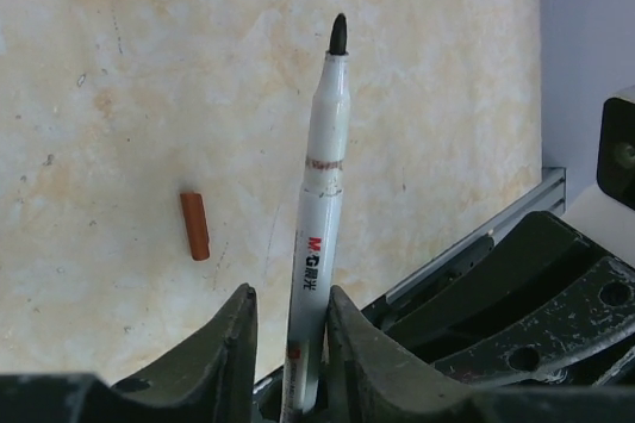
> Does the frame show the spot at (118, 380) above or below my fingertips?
In the frame, the spot at (118, 380) is below the fingertips.
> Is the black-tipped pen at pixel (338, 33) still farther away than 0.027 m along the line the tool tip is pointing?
No.
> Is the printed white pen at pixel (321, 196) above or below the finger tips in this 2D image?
The printed white pen at pixel (321, 196) appears above the finger tips in the 2D image.
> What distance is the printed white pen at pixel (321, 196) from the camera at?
It's about 0.106 m away.
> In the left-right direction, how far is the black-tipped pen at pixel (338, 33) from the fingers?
It comes to 0.010 m to the right.
